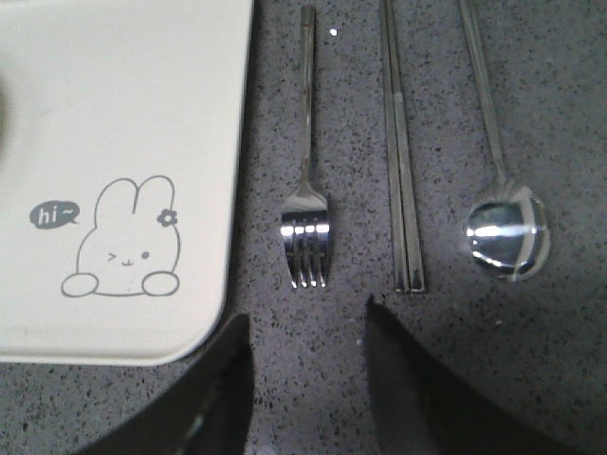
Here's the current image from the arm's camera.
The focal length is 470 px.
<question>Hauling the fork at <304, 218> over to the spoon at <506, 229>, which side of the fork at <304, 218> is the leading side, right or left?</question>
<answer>Right</answer>
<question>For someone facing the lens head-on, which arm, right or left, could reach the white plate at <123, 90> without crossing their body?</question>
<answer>Right</answer>
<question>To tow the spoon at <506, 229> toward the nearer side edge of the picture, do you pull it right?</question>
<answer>Yes</answer>
